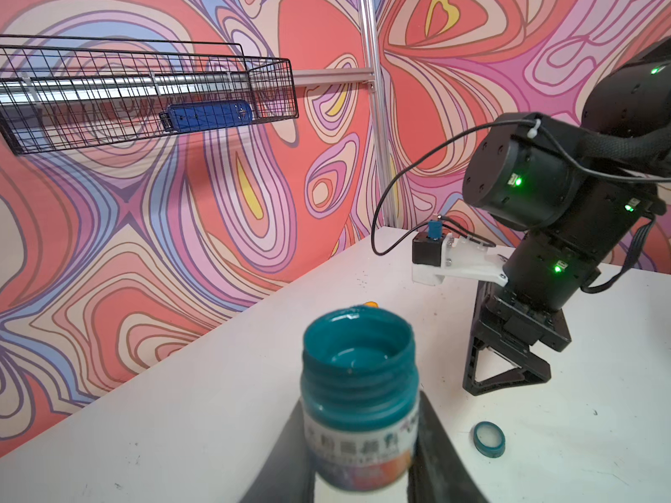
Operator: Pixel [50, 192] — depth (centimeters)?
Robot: 46.9 cm
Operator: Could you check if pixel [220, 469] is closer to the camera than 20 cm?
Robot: no
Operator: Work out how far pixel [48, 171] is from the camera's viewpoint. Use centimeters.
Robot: 46.4 cm
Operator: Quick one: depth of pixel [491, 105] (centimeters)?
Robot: 64.0 cm
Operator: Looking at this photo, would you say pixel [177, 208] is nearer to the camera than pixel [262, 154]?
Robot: yes
